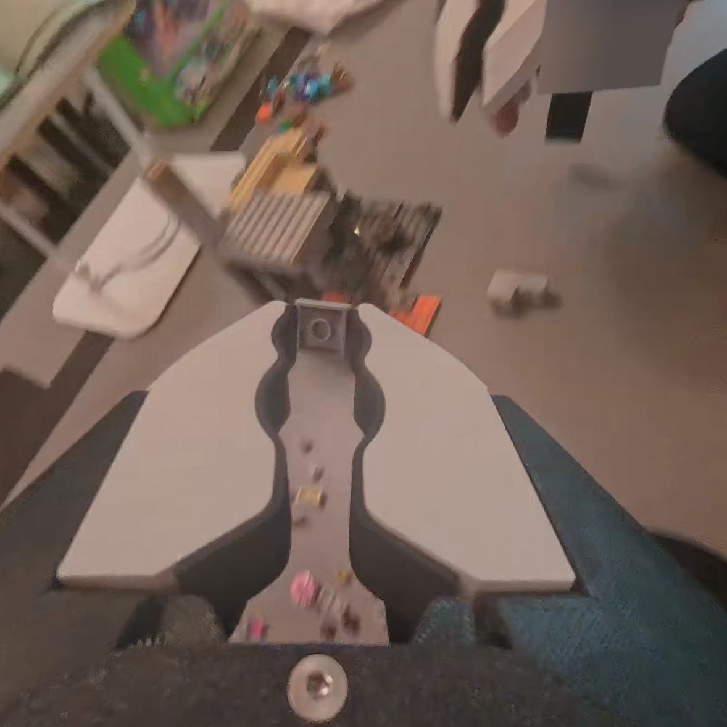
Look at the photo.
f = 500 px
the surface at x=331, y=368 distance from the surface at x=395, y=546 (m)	0.287
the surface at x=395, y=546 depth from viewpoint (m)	0.069
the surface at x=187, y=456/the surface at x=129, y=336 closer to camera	surface at x=187, y=456
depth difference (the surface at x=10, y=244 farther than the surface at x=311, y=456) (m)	1.779
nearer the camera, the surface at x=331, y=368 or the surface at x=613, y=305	surface at x=613, y=305
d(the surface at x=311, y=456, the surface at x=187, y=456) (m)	0.253
